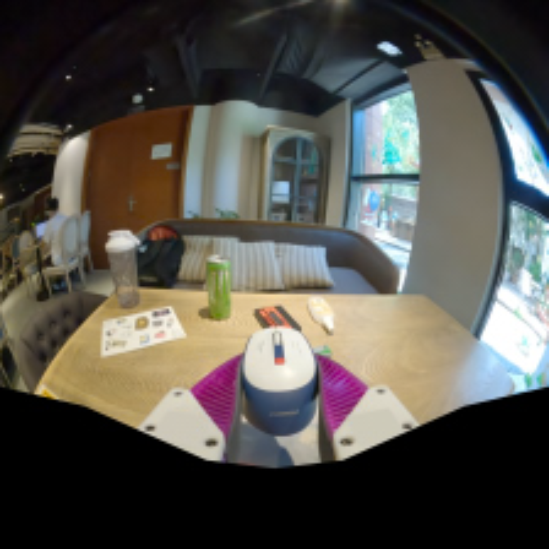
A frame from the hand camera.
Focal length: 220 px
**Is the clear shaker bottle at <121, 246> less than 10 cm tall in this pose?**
No

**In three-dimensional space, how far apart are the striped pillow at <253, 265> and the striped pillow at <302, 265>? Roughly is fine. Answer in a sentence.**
I'd say 31 cm.

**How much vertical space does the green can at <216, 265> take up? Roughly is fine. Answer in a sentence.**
It stands 15 cm high.

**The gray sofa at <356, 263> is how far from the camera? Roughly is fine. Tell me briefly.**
160 cm or so.

